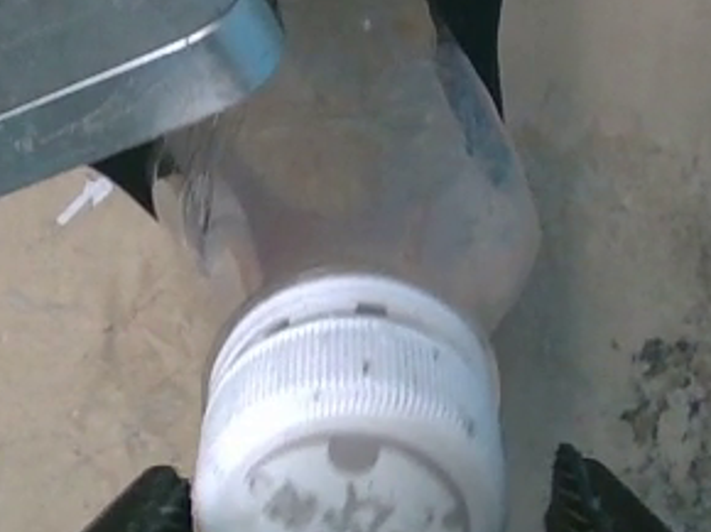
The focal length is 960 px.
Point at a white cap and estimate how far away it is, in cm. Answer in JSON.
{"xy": [349, 474], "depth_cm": 8.7}
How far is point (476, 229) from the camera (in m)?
0.14
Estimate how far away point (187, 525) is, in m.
0.09
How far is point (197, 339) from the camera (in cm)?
33.8
